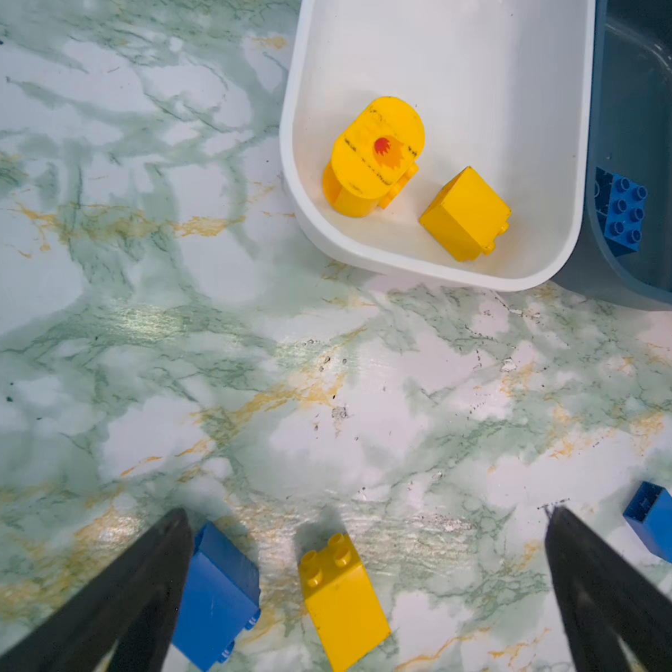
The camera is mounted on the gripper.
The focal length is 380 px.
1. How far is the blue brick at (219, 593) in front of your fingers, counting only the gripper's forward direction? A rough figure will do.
Roughly 4 cm ahead of the tips.
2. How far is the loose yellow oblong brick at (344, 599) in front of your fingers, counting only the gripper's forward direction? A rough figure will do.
Roughly 5 cm ahead of the tips.
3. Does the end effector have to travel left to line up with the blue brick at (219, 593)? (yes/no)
yes
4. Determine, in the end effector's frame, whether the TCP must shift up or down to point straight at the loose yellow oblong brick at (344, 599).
The gripper should go down.
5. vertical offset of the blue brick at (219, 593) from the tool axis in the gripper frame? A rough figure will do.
The gripper should go 10 cm down.
